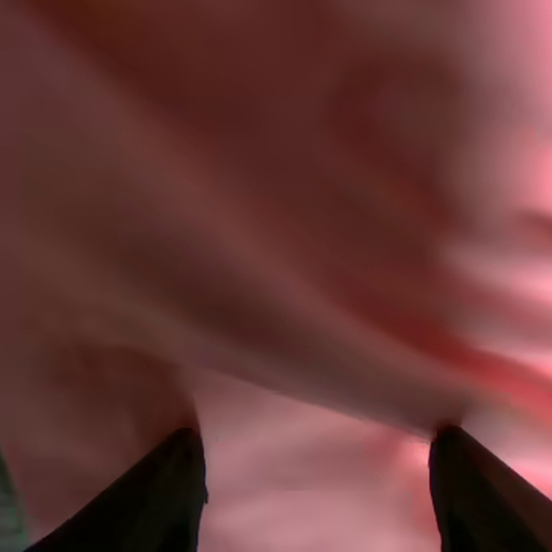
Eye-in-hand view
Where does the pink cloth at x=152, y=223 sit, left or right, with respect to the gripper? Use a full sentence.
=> For alignment with the pink cloth, the direction of travel is left.
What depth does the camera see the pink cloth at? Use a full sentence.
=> In this image, the depth of the pink cloth is roughly 0.082 metres.
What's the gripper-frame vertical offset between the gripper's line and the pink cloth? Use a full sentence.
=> In gripper coordinates, the vertical delta from the gripper's pointing axis to the pink cloth is 0.044 metres up.
